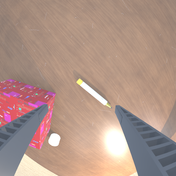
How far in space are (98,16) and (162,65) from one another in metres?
0.244

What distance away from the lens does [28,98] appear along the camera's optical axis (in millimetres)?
208

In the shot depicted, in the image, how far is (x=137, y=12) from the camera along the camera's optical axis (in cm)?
23.3

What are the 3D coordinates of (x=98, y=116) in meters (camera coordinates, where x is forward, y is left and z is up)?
(0.311, -0.031, -0.087)

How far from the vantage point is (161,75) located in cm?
28.1

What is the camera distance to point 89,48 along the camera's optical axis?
0.262 m

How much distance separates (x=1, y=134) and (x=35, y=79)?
0.238 meters

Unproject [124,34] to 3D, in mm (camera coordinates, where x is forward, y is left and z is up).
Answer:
(252, -98, 147)

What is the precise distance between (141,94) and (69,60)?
0.773 feet

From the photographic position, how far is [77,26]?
246mm

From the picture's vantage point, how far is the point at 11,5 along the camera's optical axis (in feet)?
0.701

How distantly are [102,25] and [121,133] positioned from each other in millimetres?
343

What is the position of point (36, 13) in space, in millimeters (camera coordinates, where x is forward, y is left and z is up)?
(231, 154, 218)

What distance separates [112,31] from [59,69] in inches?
6.88

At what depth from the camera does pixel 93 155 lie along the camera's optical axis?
14.02 inches

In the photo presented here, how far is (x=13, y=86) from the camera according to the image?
0.770 feet

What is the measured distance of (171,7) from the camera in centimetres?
21.6

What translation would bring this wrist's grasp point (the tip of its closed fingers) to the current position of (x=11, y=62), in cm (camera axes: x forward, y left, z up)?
(11.9, 22.9, 11.0)

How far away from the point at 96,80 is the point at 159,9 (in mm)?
331
